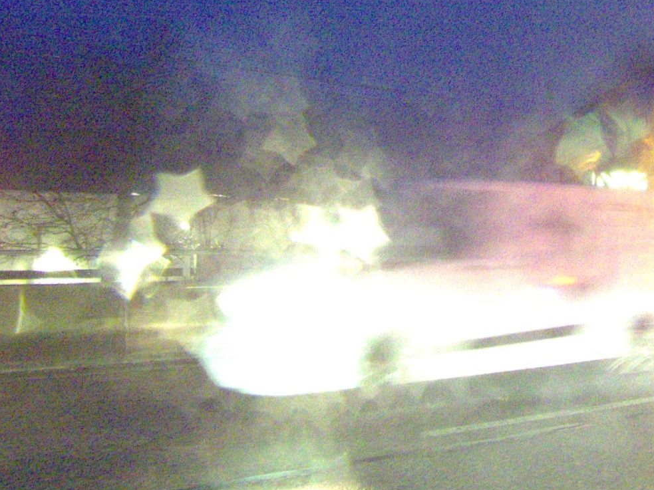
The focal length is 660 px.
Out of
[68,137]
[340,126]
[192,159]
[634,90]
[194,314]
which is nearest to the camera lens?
[194,314]

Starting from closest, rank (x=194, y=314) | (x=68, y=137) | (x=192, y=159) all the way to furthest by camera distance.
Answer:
1. (x=194, y=314)
2. (x=192, y=159)
3. (x=68, y=137)

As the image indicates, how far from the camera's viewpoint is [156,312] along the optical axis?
7763mm

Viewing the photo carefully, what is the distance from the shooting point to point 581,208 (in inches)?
239

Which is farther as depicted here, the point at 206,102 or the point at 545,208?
the point at 206,102

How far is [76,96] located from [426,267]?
23802mm

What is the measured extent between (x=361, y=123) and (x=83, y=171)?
12.0m

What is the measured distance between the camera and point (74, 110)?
26.8 meters

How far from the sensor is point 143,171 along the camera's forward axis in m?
34.4

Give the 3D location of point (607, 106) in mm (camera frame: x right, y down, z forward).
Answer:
(11229, -5368, 24764)

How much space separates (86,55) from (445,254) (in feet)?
88.3

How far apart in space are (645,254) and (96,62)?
29545mm

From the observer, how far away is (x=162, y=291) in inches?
309

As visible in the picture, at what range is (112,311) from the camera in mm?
7669

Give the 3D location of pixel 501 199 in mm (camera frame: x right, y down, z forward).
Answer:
(1597, -397, 5832)

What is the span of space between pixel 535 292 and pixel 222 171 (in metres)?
30.1

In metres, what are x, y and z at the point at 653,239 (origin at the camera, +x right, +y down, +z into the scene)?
(3.39, -0.05, 6.37)

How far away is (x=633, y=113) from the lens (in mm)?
26706

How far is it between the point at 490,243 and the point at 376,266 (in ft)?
3.32

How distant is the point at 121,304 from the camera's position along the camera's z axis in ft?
25.3

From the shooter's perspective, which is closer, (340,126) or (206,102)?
(340,126)

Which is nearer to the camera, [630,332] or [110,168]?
[630,332]

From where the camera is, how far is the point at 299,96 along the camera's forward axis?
32.5m
